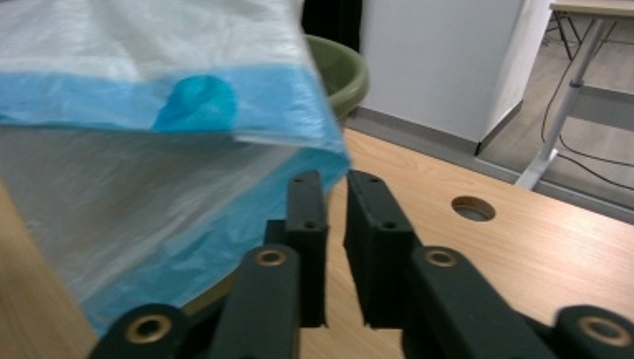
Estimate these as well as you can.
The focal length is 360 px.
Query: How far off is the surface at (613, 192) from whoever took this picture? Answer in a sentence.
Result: The camera is 1.57 m from the surface at (613, 192).
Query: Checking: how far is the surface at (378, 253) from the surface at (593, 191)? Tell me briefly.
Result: Best guess: 1.90 m.
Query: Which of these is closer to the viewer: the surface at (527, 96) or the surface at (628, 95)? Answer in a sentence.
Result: Pretty sure it's the surface at (628, 95).
